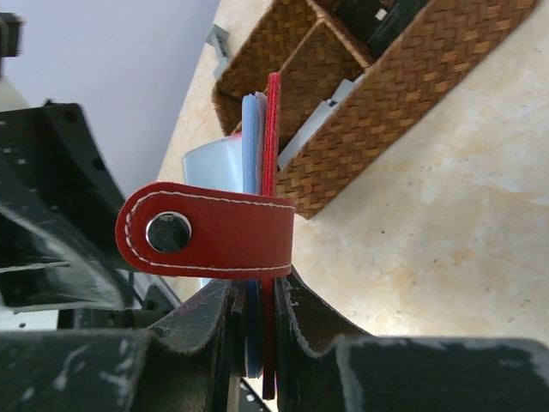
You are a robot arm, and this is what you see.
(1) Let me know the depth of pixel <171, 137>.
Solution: 714 millimetres
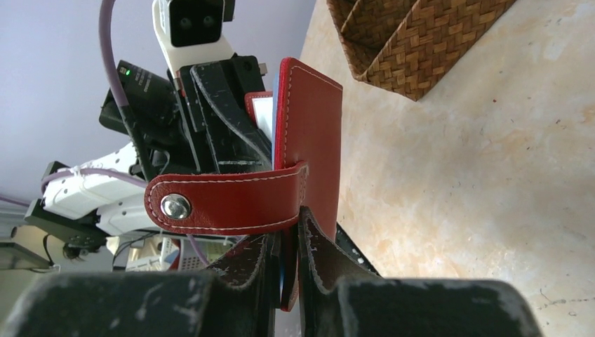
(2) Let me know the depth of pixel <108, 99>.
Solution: 273 millimetres
